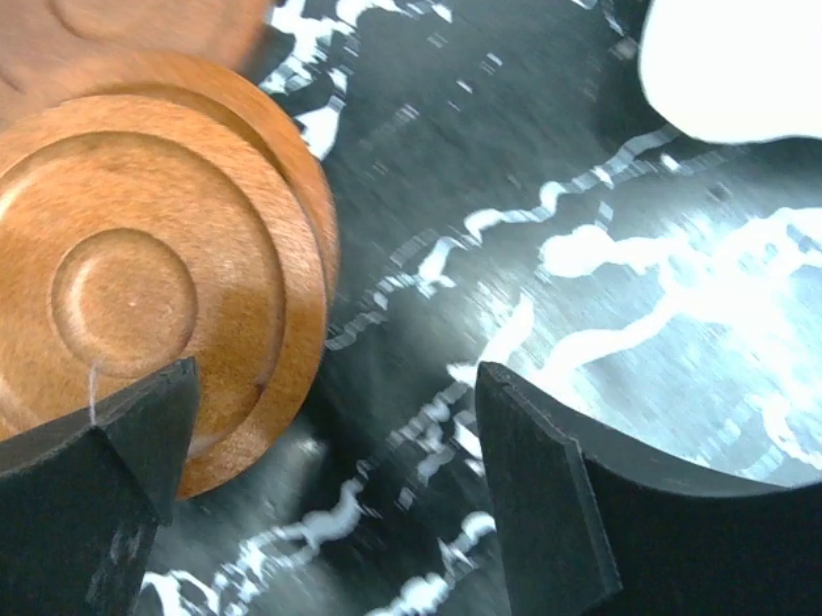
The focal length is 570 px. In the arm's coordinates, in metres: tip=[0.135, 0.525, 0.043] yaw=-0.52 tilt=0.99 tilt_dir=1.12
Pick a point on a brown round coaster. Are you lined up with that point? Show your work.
Brown round coaster: at (123, 249)
Spot straight below the gripper: (344, 373)
Offset right in the picture ≈ -0.057 m
Offset up in the picture ≈ 0.034 m
Picture right, in the arm's axes = (cos(yaw), sin(yaw)) = (cos(-0.52), sin(-0.52)) = (0.868, -0.497)
Picture up, in the arm's axes = (-sin(yaw), cos(yaw)) = (0.497, 0.868)
Move = offset right × picture right + offset up × picture up = -0.057 × (0.868, -0.497) + 0.034 × (0.497, 0.868) = (-0.033, 0.058) m
New position = tip + move = (0.135, 0.525) + (-0.033, 0.058) = (0.102, 0.583) m
Distance to move = √((-0.033)² + 0.058²) = 0.067 m
Lined up (within 0.02 m)? 0.067 ≥ 0.02, so no
